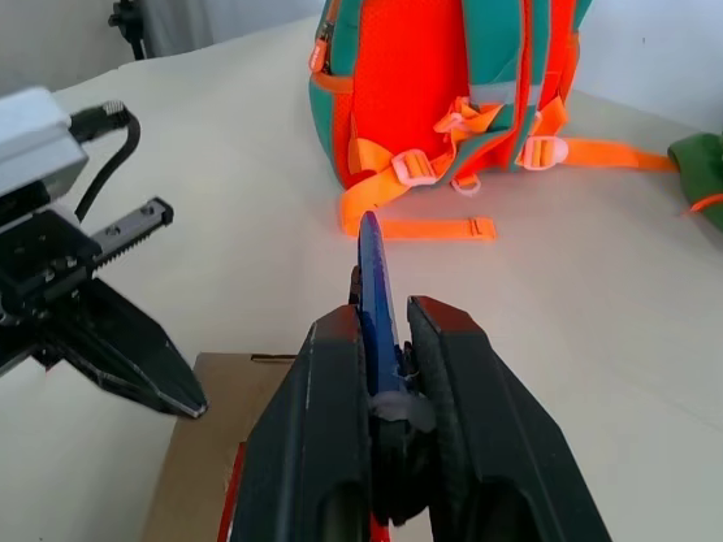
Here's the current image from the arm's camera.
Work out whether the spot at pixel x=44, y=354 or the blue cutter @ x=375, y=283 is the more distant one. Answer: The spot at pixel x=44, y=354.
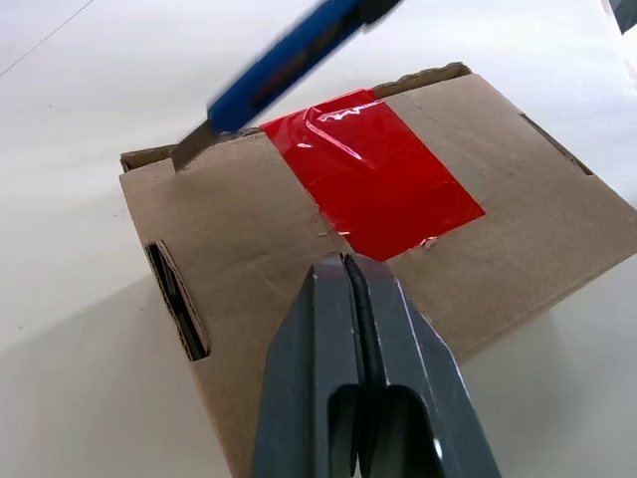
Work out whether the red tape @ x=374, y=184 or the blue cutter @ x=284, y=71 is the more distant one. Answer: The red tape.
